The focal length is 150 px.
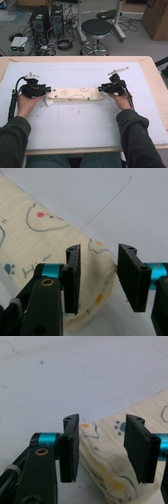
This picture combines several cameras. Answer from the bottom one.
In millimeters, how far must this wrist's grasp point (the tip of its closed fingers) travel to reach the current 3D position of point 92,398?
72

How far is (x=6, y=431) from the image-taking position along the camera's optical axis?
0.141 meters

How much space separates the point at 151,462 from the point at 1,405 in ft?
0.487

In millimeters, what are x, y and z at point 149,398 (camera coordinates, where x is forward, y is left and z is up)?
(158, -69, 23)

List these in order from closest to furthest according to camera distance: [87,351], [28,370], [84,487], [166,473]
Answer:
[166,473]
[84,487]
[28,370]
[87,351]

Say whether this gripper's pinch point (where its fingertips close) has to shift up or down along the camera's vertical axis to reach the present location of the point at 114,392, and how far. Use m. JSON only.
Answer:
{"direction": "up", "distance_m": 0.041}

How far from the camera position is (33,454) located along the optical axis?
67mm

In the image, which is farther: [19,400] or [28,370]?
[28,370]

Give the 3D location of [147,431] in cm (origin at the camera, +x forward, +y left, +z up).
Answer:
(7.9, -3.3, -0.6)

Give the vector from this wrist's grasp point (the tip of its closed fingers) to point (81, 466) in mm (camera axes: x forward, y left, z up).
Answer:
(19, 14, -33)

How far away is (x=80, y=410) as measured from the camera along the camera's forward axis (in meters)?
0.165

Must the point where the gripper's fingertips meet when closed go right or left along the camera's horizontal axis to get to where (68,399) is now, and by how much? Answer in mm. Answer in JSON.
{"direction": "left", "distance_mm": 29}

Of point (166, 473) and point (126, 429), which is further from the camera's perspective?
point (126, 429)

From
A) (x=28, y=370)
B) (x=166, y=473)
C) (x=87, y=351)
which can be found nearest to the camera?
(x=166, y=473)

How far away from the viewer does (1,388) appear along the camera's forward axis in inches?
6.63

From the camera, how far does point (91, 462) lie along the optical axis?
95 mm

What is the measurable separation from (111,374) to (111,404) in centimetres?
5.4

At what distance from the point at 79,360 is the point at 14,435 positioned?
136 millimetres

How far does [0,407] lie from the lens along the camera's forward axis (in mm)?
155

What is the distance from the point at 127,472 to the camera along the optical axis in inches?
3.59

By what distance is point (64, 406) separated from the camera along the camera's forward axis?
166 millimetres

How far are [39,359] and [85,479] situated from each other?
163 millimetres

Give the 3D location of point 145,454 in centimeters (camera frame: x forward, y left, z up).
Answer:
(7.3, -3.0, -1.7)

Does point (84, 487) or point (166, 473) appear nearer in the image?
point (166, 473)

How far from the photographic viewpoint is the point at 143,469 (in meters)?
0.074

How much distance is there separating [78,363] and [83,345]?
0.047m

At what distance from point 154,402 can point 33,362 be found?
0.156 meters
